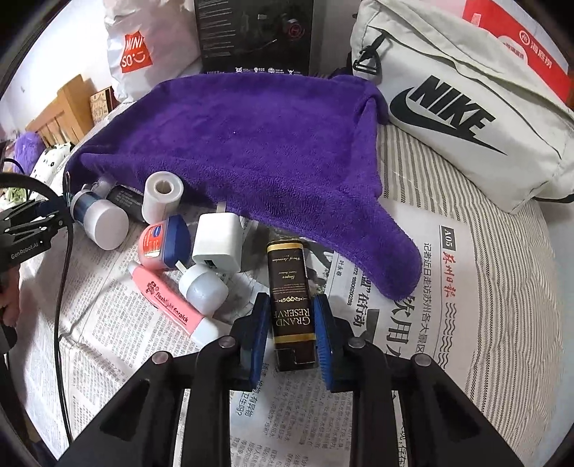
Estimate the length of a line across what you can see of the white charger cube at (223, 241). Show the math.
True size ≈ 2.8 cm
Edges: (194, 240), (242, 243)
Size in pixels = √((242 - 194)² + (243 - 240)²) = 48 px
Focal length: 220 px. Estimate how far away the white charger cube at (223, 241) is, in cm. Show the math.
Distance = focal length × true size / size in pixels = 220 × 2.8 / 48 = 12.8 cm
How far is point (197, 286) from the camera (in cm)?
10.8
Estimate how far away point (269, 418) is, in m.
0.089
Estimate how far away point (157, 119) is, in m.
0.235
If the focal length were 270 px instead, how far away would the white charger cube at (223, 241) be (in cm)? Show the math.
Distance = focal length × true size / size in pixels = 270 × 2.8 / 48 = 15.8 cm
